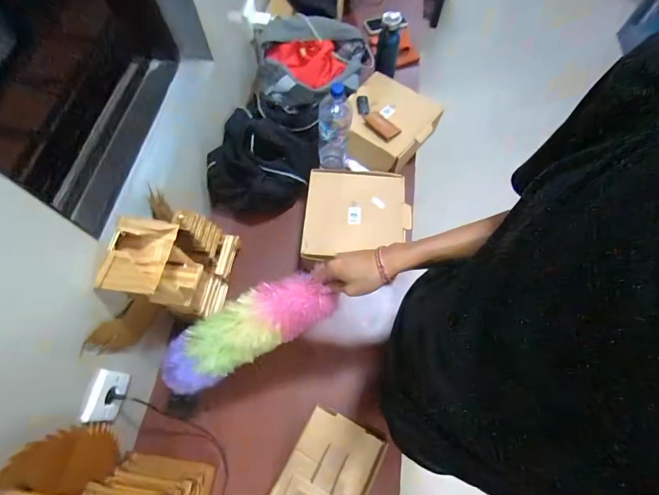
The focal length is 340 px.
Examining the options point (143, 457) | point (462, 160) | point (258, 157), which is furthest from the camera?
point (462, 160)

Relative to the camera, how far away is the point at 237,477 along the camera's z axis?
0.885 metres

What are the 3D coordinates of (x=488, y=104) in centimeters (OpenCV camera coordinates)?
(82.9, -74.3, 178.2)

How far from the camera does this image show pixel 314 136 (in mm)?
969

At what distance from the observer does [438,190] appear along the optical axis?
2.087 meters

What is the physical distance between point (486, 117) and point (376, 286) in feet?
5.536

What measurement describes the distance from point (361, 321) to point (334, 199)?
35.7 centimetres

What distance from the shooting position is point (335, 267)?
0.558 meters

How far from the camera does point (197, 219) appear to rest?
0.746m

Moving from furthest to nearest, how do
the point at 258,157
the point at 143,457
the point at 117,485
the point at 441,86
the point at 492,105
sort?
1. the point at 492,105
2. the point at 441,86
3. the point at 258,157
4. the point at 143,457
5. the point at 117,485

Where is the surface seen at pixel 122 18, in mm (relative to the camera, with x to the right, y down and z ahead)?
(-482, -533, 799)

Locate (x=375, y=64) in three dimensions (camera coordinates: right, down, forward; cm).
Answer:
(16.5, -65.7, 123.5)

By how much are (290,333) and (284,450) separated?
0.510m

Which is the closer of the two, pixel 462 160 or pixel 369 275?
pixel 369 275

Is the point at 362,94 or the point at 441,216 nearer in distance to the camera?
the point at 362,94

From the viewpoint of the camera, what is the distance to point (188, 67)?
941 mm

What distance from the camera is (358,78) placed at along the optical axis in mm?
1105

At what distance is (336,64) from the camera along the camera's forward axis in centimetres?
111.0

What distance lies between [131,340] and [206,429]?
0.265 meters

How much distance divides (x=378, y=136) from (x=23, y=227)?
2.778 ft

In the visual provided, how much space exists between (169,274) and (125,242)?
0.108 m

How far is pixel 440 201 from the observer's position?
6.982ft

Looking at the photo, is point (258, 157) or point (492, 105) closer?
point (258, 157)
